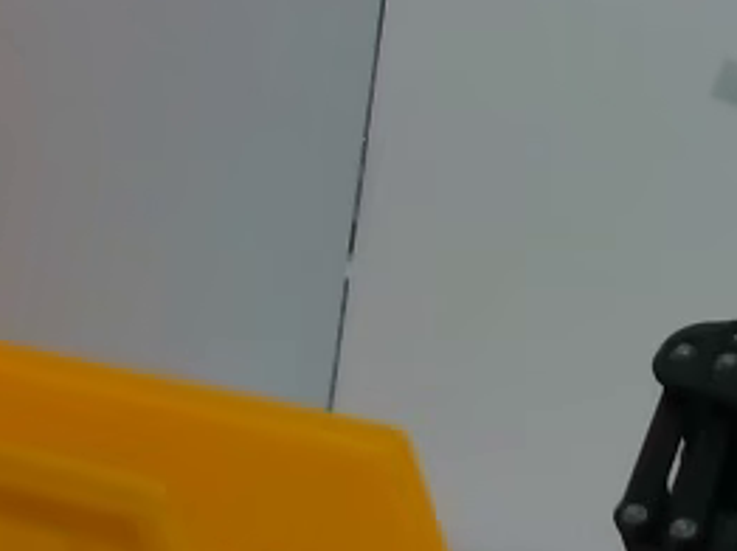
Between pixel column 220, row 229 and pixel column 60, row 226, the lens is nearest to pixel column 60, row 226.
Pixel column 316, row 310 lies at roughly 0.897 m from the camera.
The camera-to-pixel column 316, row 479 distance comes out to 0.579 m.
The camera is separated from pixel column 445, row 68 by 0.891 m.
